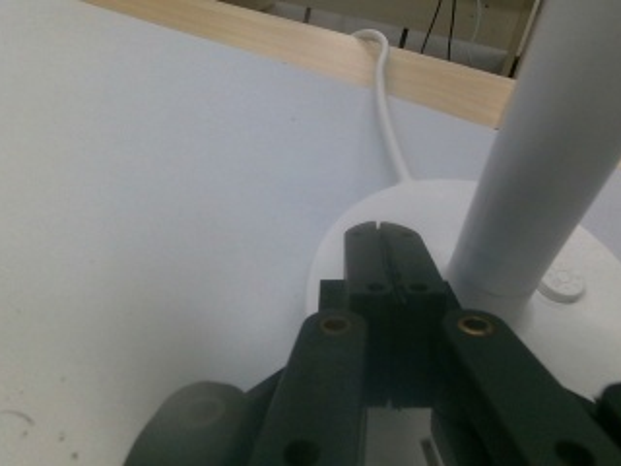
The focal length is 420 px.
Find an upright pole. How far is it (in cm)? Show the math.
Location: (559, 146)
Endpoints: (515, 91), (618, 161)
Apparent size = √((618 - 515)² + (161 - 91)²) = 125 px
Real size ≈ 2.1 cm
Depth = focal length · real size / apparent size = 420 · 2.1 / 125 = 7.1 cm
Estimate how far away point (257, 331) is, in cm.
14.3
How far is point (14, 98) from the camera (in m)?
0.231
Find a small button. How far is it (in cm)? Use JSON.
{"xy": [559, 286], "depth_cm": 11.9}
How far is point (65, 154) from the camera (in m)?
0.201
